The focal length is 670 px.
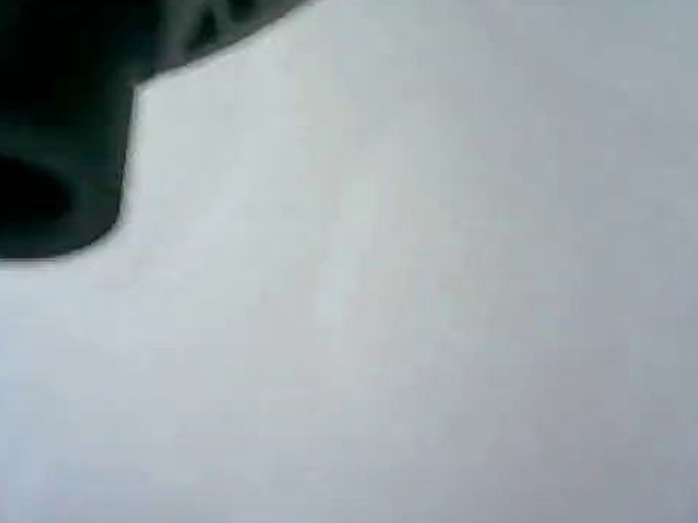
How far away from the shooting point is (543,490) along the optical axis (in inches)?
9.08

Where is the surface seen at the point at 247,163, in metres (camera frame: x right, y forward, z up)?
(-0.028, 0.188, 0.027)

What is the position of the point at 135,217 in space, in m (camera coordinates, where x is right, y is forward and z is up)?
(-0.062, 0.196, 0.013)

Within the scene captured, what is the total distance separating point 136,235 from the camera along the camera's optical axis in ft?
0.65

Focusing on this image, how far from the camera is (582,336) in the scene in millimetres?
208

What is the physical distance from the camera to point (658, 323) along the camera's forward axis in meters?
0.20

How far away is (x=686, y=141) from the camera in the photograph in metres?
0.18

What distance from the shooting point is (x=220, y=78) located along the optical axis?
17.9 centimetres

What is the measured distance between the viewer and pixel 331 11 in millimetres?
173

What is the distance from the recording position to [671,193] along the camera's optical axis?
0.19 metres

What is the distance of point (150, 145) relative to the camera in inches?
7.38
